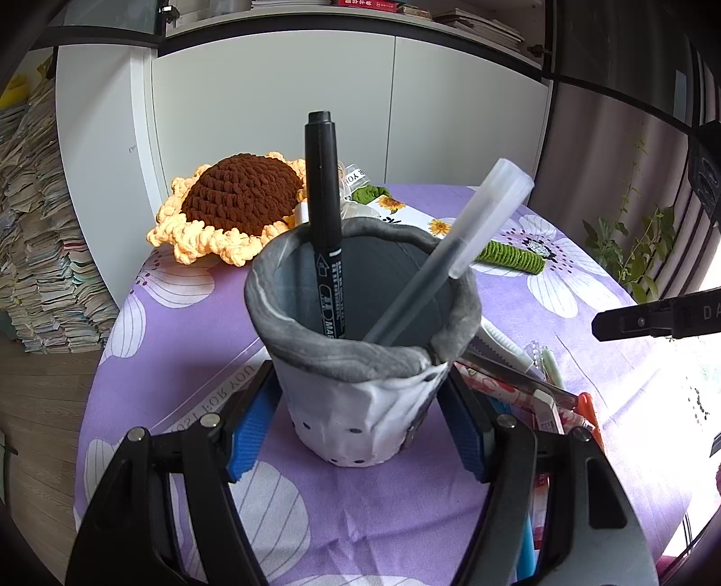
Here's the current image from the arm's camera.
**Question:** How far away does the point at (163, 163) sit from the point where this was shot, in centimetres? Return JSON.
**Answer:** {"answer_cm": 44.4}

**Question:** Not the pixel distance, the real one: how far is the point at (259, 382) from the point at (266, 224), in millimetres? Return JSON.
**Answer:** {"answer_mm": 174}

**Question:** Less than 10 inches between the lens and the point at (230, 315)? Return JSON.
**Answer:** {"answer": true}

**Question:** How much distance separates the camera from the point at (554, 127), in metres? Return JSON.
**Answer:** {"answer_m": 0.630}

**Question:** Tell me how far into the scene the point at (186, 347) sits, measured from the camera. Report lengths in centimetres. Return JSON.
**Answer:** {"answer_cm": 17.1}

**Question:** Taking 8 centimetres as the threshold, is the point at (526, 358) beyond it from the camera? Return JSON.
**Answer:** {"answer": true}

